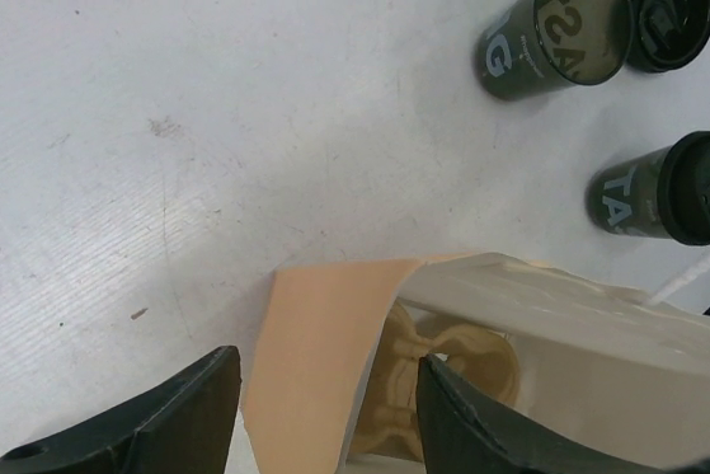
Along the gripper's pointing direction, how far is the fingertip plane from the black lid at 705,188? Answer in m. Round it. 0.23 m.
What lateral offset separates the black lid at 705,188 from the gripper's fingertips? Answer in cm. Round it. Around 28 cm right.
